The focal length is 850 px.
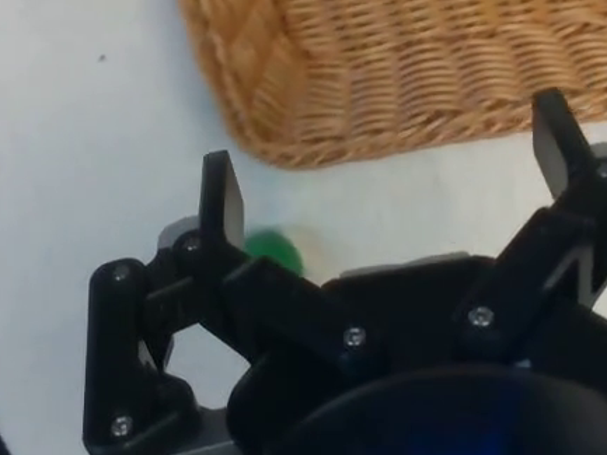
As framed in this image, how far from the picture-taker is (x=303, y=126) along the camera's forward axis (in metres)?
0.41

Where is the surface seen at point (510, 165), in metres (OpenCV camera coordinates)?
(0.111, -0.033, 0.462)

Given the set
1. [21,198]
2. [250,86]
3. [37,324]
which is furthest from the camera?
[37,324]

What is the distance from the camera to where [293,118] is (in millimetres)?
410

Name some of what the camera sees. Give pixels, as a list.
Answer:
- green ball [278, 249]

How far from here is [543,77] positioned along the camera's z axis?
0.40 m

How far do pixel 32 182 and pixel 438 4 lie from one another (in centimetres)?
24.5

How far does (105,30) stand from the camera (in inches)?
17.29

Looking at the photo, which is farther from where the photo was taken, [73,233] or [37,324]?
[37,324]

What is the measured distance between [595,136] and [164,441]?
362 millimetres

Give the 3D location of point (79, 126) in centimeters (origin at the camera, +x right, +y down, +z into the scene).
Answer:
(-12.3, -5.5, 46.8)

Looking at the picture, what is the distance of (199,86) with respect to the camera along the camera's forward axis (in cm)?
45.1

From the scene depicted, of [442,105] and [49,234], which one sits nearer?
[442,105]

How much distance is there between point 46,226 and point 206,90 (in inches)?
5.25

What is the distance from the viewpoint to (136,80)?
45.2cm

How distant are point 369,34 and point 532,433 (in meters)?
0.33

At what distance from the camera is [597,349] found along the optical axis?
13.4 centimetres

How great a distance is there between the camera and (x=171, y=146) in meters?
0.47
